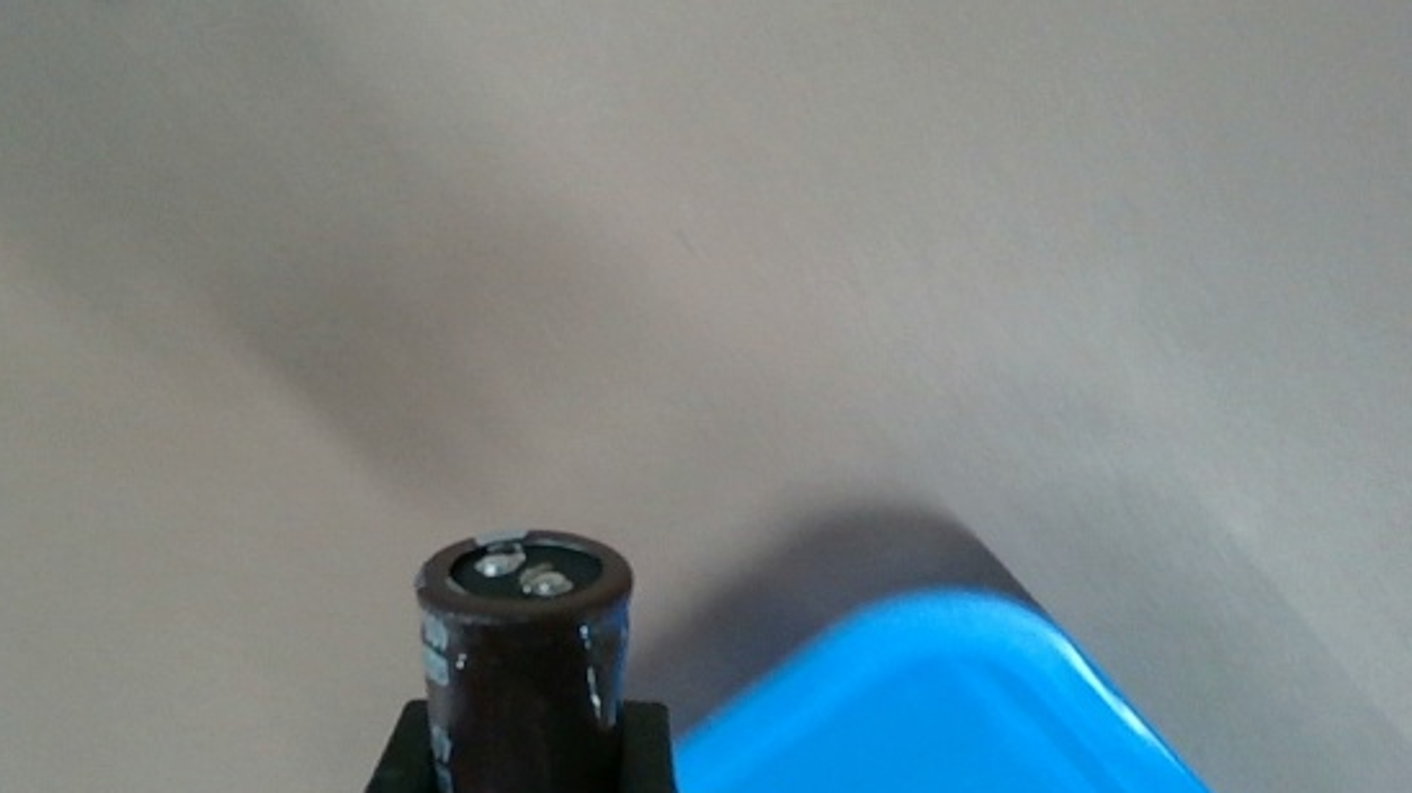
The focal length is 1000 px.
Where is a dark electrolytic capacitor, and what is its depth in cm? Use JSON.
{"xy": [521, 606], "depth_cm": 13.2}
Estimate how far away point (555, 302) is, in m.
0.240
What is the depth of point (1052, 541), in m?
0.244
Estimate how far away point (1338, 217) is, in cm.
21.6
